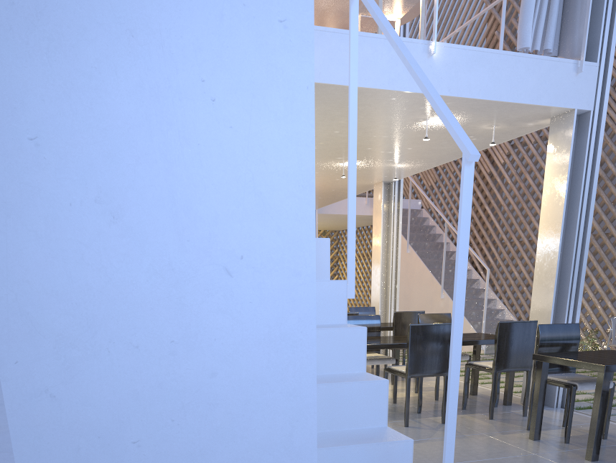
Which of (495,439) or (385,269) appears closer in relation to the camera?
(495,439)

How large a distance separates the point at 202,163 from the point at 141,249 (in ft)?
0.20

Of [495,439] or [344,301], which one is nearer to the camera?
[344,301]

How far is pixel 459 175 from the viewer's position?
6.33 m

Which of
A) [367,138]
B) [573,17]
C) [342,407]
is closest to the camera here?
[342,407]

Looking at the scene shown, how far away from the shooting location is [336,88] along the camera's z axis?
2.50m

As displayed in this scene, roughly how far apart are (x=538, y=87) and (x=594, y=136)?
0.34 metres

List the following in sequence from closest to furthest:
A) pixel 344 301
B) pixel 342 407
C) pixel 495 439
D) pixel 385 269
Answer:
pixel 342 407, pixel 344 301, pixel 495 439, pixel 385 269

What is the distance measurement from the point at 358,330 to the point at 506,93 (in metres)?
1.73

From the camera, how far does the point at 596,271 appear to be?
6514 millimetres

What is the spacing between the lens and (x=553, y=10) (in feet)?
9.37

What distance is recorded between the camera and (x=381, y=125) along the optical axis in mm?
3027

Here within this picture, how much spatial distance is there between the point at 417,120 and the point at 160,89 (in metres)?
2.65

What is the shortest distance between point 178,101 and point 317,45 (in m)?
2.13

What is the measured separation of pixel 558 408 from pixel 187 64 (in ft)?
9.04

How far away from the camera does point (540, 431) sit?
212 cm

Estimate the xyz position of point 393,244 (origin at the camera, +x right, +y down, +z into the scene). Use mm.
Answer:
(611, 94, 4532)

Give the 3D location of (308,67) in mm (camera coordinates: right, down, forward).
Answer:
(1, -86, 408)

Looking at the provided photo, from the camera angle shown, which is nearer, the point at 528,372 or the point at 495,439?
the point at 495,439

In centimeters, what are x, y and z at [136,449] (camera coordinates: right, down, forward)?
(-11, 13, 36)

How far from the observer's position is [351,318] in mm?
3046

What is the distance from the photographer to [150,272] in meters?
0.37

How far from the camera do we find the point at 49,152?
0.36 metres
